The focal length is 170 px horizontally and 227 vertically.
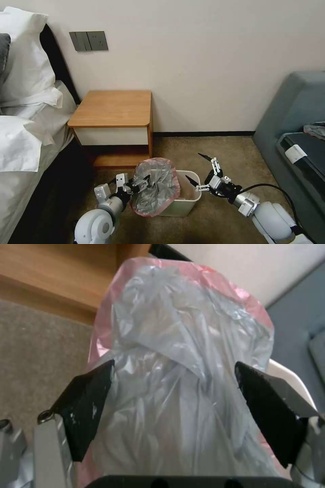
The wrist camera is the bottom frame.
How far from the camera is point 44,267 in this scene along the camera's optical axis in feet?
1.091

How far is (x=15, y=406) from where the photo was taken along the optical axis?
29.3 cm

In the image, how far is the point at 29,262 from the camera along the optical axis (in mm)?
320

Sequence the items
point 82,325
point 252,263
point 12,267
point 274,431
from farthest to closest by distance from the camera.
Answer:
1. point 252,263
2. point 82,325
3. point 12,267
4. point 274,431

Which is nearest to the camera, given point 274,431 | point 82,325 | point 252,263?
point 274,431

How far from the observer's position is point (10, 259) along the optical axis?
304mm

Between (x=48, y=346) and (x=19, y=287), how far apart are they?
0.312 ft

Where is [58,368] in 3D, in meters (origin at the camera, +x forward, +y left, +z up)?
(0.347, 0.220, -0.004)

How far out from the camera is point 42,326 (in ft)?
1.164

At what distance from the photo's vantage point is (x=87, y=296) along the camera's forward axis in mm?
363

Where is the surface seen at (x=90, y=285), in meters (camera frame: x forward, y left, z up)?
(0.375, 0.164, 0.136)

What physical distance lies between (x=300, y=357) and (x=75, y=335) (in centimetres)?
92.6

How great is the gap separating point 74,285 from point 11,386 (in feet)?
0.618

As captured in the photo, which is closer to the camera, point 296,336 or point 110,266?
point 110,266

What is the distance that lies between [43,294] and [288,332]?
1000 mm

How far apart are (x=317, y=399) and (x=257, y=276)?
0.465 m

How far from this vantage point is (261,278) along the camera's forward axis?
29.02 inches

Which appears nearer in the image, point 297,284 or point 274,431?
point 274,431

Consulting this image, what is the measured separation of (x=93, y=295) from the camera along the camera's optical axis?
0.372m

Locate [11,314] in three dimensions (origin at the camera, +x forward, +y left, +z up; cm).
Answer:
(33.3, 30.8, 7.8)

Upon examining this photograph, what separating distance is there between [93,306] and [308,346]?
896 mm

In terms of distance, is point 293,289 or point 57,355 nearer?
point 57,355

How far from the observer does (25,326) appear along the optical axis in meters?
0.338
